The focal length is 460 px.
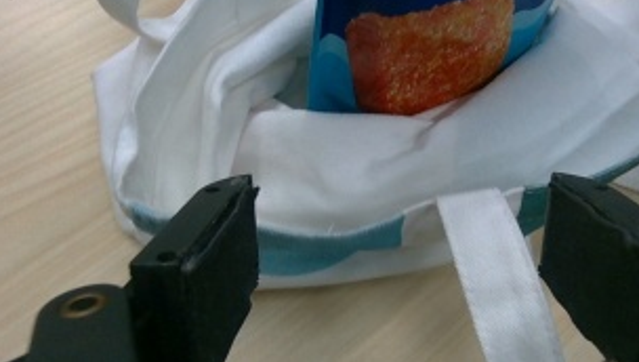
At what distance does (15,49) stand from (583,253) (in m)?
0.300

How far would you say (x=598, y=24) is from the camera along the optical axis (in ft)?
0.771

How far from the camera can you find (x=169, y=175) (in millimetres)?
186

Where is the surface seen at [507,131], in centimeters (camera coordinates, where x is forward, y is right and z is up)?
(18.5, 8.0, 2.1)

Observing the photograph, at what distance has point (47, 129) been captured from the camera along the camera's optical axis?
0.245 meters

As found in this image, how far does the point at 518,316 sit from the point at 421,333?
0.231ft

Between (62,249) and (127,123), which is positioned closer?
(127,123)

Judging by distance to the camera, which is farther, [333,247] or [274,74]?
[274,74]

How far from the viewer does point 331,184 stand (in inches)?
7.36

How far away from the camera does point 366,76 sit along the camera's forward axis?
0.177 m

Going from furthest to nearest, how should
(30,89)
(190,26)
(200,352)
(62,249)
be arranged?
(30,89) → (62,249) → (190,26) → (200,352)

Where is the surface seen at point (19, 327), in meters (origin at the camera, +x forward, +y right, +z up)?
(0.199, -0.121, -0.059)

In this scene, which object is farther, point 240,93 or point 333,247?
point 240,93

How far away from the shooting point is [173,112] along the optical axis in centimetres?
18.7

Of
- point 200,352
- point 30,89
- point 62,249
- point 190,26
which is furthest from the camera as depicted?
point 30,89

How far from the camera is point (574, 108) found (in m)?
0.203

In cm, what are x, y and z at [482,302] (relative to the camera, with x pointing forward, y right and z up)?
(13.8, 5.1, -3.8)

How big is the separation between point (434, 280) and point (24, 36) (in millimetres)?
263

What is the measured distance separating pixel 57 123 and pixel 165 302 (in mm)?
213

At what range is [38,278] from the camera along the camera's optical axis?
20.8cm

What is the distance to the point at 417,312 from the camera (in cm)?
20.3

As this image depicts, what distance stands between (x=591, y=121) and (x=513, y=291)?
0.124m

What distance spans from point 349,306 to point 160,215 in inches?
3.74
